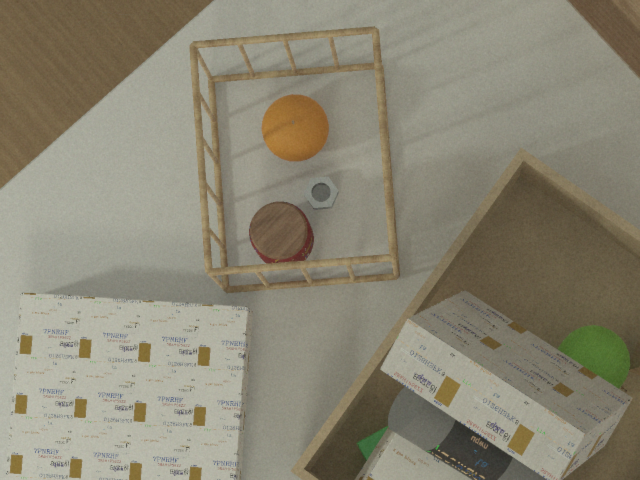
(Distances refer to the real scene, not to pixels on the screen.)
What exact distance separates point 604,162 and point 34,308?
61.7 cm

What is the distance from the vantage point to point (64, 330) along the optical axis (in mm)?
2529

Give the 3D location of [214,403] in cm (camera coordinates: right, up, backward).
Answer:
(-10.8, -16.8, -251.3)

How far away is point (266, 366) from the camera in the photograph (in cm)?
258.0

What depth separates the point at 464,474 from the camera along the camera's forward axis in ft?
7.955

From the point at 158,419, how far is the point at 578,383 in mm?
436

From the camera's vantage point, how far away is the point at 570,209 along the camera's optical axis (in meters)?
2.566

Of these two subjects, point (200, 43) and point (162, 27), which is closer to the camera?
point (200, 43)

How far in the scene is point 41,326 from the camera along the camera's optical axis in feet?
8.301

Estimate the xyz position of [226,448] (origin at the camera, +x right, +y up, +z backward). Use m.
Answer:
(-0.096, -0.213, -2.507)

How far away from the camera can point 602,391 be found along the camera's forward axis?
2.415 metres

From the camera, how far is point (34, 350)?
8.294 feet

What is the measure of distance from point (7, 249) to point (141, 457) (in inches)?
10.92

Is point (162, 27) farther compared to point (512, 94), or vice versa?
point (162, 27)

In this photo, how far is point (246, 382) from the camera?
2560 mm

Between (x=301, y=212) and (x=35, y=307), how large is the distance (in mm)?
293

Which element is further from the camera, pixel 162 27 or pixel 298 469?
pixel 162 27
